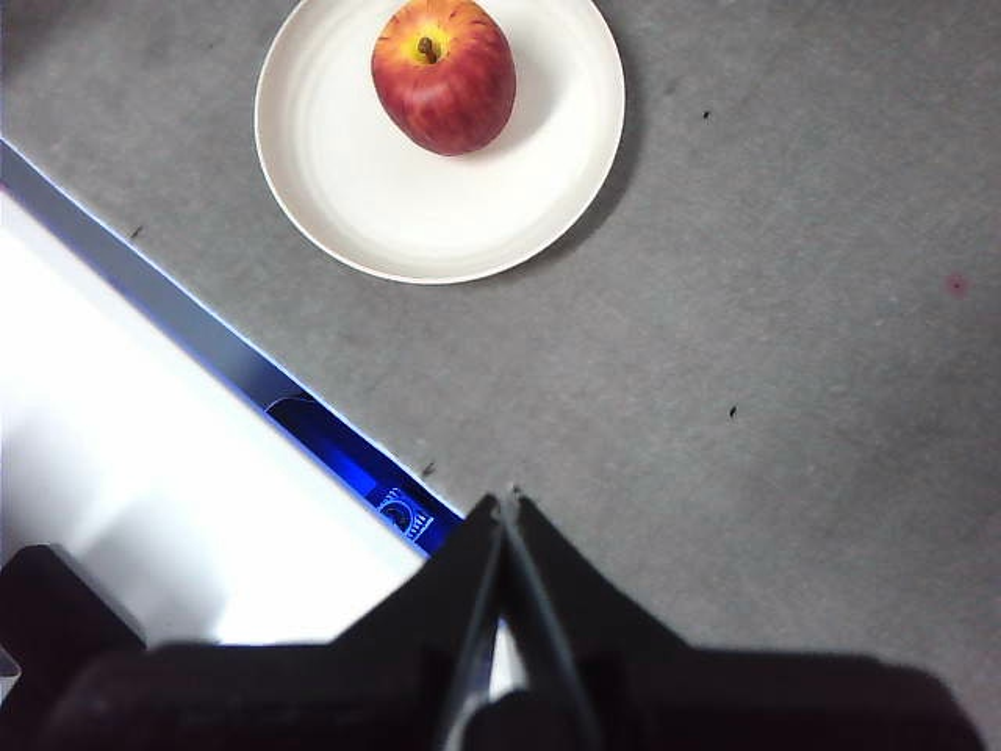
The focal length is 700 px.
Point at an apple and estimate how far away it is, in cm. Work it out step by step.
Position in the image: (446, 74)
Edge pixels: (373, 78), (515, 78)
Size in the image = 515 - 373 = 142 px
True size ≈ 7.1 cm
Depth = focal length * true size / size in the image = 700 * 7.1 / 142 = 35.0 cm
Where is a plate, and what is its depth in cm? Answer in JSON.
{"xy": [362, 188], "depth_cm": 39.8}
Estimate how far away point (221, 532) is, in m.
0.37
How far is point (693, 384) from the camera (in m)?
0.37
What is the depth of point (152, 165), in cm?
41.4
